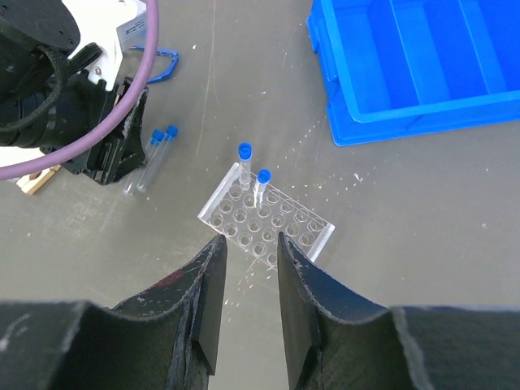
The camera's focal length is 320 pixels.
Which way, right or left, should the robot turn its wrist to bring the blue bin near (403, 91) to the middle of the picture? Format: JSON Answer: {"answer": "right"}
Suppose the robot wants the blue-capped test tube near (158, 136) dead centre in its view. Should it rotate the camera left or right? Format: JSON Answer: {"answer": "left"}
